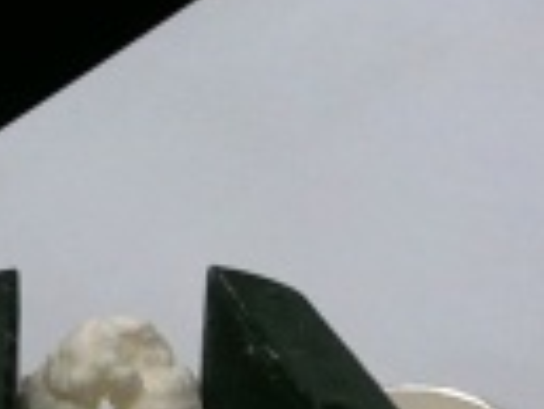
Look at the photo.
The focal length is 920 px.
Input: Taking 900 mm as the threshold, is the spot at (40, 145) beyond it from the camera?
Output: no
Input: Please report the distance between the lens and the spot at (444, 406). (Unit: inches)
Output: about 10.4 in
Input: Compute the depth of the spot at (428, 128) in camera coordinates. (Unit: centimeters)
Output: about 40.5 cm
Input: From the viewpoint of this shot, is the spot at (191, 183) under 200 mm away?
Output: no
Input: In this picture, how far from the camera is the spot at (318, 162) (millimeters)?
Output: about 407 mm
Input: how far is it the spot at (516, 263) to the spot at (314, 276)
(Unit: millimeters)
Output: about 66 mm
